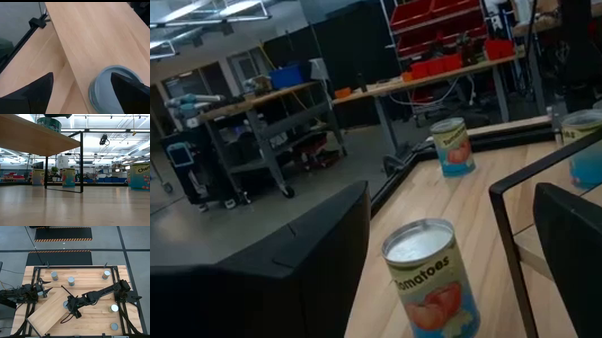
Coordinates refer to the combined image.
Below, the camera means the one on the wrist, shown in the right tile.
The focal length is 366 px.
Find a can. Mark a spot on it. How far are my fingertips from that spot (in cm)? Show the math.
Where the fingertips would meet: at (461, 202), depth ~ 11.0 cm
Can: at (427, 277), depth ~ 30.2 cm
Ahead = object depth - fingertip depth = 30.2 - 11.0 = 19.2 cm
Right of the fingertips ~ -1.0 cm
Down from the fingertips ~ 9.6 cm
Distance = sqrt(ahead**2 + right**2 + down**2) = sqrt(19.2**2 + (-1.0)**2 + 9.6**2) = 21.5 cm
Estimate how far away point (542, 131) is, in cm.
76.1
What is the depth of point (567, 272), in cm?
8.8
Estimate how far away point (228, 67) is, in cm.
477.8
